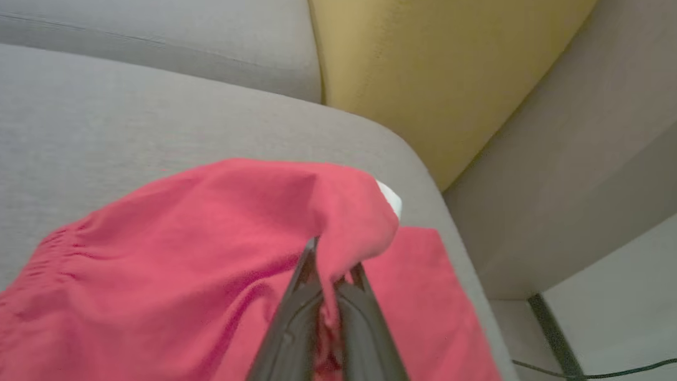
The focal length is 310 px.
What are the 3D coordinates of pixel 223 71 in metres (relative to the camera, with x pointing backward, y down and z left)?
(-0.475, -0.180, 0.174)

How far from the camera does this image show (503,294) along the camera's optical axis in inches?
29.47

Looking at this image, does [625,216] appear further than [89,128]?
Yes

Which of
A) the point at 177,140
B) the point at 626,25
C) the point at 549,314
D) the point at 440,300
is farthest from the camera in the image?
the point at 549,314

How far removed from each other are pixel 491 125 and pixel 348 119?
0.285 metres

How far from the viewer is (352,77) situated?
52.8 cm

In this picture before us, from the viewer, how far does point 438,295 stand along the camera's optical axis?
0.232 metres

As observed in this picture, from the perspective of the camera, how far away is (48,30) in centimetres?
40.3

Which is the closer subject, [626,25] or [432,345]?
[432,345]

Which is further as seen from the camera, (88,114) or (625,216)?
(625,216)

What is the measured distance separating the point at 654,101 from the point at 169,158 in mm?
565

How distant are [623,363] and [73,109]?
0.970 meters

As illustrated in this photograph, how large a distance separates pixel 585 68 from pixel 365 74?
329 mm

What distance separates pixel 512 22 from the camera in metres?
0.436

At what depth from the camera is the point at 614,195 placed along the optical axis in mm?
464

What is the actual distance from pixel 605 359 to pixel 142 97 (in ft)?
3.100

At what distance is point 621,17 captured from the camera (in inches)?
17.36

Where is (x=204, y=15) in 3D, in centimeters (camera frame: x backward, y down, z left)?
(-50.6, -28.0, 21.6)

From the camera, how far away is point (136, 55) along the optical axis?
1.435 feet

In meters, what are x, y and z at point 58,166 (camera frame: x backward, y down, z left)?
(-0.204, -0.018, 0.195)

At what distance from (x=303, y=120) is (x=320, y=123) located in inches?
0.90

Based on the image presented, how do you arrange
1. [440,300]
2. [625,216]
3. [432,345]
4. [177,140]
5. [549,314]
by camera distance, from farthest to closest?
[549,314] > [625,216] > [177,140] > [440,300] > [432,345]

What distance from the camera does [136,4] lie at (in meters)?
0.468
